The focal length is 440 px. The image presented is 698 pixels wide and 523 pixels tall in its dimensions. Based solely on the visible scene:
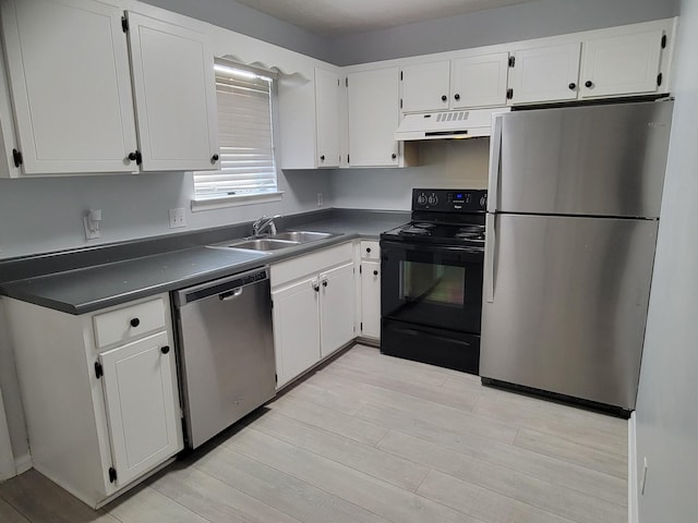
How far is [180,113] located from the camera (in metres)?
2.26

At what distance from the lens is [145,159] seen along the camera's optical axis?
2119 millimetres

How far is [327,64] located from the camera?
3381 mm

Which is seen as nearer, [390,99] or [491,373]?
[491,373]

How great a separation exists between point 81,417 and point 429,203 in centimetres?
272

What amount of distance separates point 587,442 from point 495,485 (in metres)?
0.65

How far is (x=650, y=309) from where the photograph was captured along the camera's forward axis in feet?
7.10

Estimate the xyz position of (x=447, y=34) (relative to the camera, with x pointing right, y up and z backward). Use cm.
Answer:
(76, 175, -340)

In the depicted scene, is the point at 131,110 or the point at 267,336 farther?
the point at 267,336

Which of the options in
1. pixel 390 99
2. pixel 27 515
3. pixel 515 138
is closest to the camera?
pixel 27 515

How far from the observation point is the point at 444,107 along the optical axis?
3.19 m

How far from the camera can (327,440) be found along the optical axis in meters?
2.31

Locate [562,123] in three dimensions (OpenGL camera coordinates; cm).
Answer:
(116, 75, -239)

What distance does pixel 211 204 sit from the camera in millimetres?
2906

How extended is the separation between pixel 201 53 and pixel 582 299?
97.9 inches

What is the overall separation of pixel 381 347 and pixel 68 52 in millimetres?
2570

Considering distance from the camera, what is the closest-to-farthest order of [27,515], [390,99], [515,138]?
[27,515], [515,138], [390,99]

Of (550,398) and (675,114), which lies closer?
(675,114)

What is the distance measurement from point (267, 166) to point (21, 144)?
186 cm

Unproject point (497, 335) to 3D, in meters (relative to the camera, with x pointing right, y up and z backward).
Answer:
(0.94, -0.46, -2.78)

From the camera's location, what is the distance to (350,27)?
3.56 meters

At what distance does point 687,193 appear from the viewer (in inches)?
52.0

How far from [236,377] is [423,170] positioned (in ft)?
7.35
